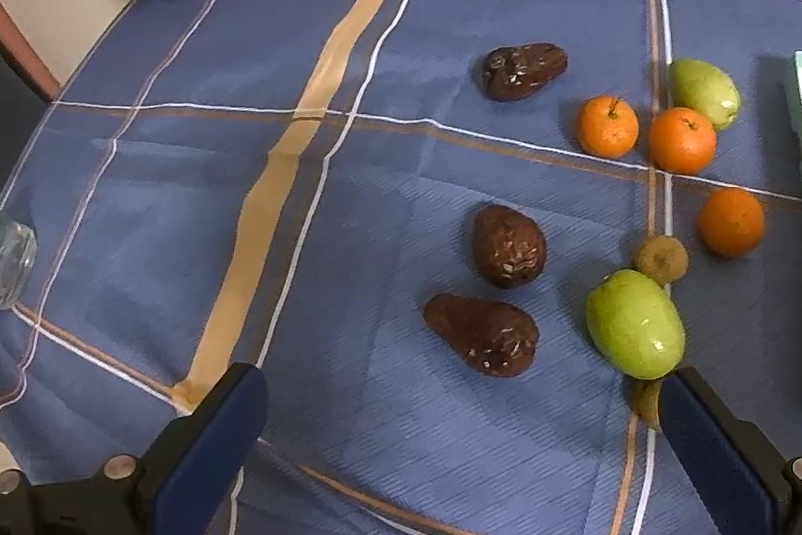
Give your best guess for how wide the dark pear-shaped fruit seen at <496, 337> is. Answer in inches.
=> 1.2 inches.
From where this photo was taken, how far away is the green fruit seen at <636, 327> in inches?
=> 7.1 inches.
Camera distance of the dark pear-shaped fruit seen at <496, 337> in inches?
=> 7.6 inches.
